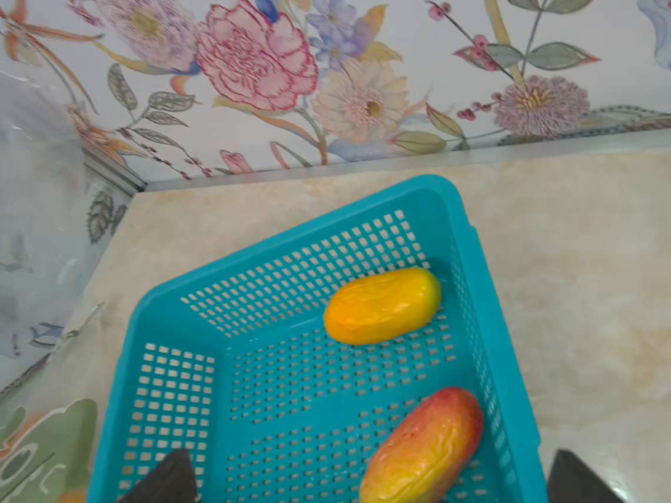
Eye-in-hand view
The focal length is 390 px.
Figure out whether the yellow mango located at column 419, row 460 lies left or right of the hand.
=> right
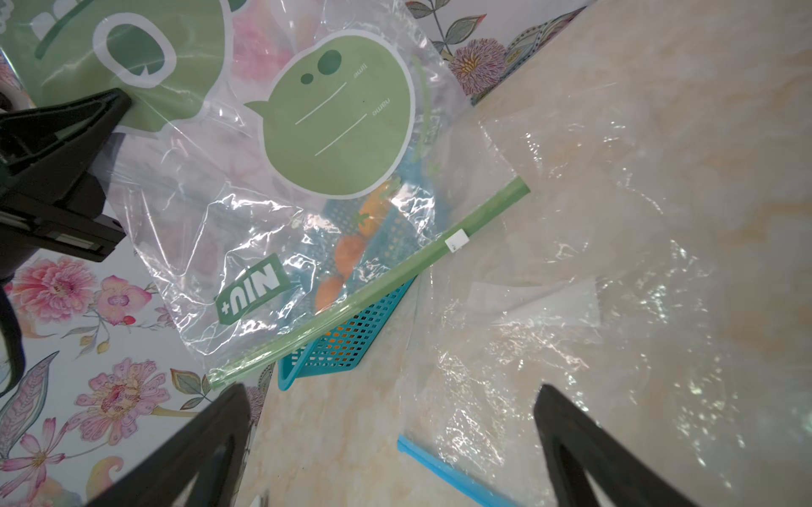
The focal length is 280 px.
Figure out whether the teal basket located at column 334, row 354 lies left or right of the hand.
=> left
